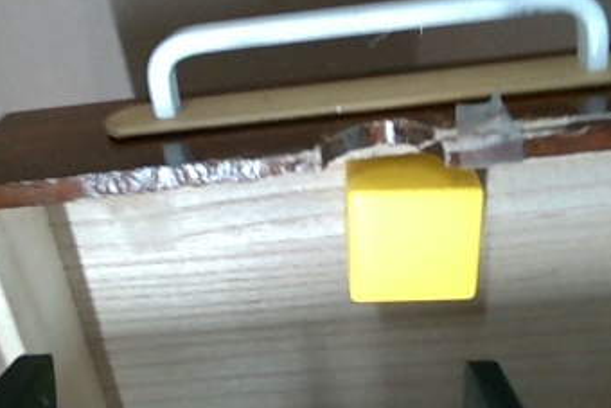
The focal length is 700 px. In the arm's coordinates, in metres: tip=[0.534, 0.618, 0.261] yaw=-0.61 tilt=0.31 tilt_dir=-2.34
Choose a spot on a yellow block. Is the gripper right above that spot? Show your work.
Yellow block: at (414, 229)
Spot straight below the gripper: (311, 39)
Gap right in the picture ≈ 0.045 m
Gap up in the picture ≈ -0.021 m
Picture right, in the arm's axes = (cos(yaw), sin(yaw)) = (cos(-0.61), sin(-0.61)) = (0.820, -0.573)
Picture up, in the arm's axes = (-sin(yaw), cos(yaw)) = (0.573, 0.820)
Move = gap right × picture right + gap up × picture up = 0.045 × (0.820, -0.573) + (-0.021) × (0.573, 0.820) = (0.025, -0.043) m
Goal = tip + move = (0.534, 0.618) + (0.025, -0.043) = (0.559, 0.575) m
Length of the move = √(0.025² + (-0.043)²) = 0.050 m
Lined up (within 0.02 m)? 0.050 ≥ 0.02, so no
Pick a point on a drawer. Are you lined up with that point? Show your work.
Drawer: at (254, 310)
Spot straight below the gripper: (311, 39)
Gap right in the picture ≈ -0.022 m
Gap up in the picture ≈ -0.096 m
Picture right, in the arm's axes = (cos(yaw), sin(yaw)) = (cos(-0.61), sin(-0.61)) = (0.820, -0.573)
Picture up, in the arm's axes = (-sin(yaw), cos(yaw)) = (0.573, 0.820)
Move = gap right × picture right + gap up × picture up = -0.022 × (0.820, -0.573) + (-0.096) × (0.573, 0.820) = (-0.073, -0.066) m
Goal = tip + move = (0.534, 0.618) + (-0.073, -0.066) = (0.461, 0.552) m
Length of the move = √((-0.073)² + (-0.066)²) = 0.098 m
Lined up (within 0.02 m)? 0.098 ≥ 0.02, so no
